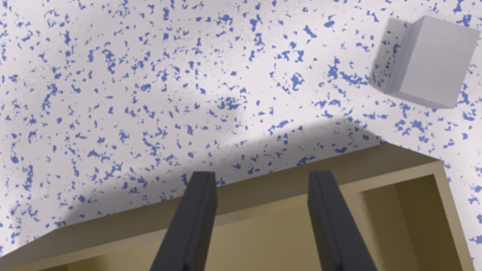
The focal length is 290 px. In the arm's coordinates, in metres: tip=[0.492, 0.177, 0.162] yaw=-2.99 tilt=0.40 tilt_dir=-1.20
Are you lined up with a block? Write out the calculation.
Block: at (432, 63)
Spot straight below the gripper: (275, 146)
Offset right in the picture ~ 0.091 m
Offset up in the picture ~ 0.051 m
Picture right, in the arm's axes = (cos(yaw), sin(yaw)) = (cos(-2.99), sin(-2.99)) = (-0.989, -0.151)
Picture up, in the arm's axes = (-sin(yaw), cos(yaw)) = (0.151, -0.989)
Move = offset right * picture right + offset up * picture up = 0.091 * (-0.989, -0.151) + 0.051 * (0.151, -0.989) = (-0.082, -0.064) m
Goal = tip + move = (0.492, 0.177) + (-0.082, -0.064) = (0.410, 0.113) m
Distance to move = sqrt((-0.082)**2 + (-0.064)**2) = 0.104 m
Lined up (within 0.02 m)? 0.104 >= 0.02, so no
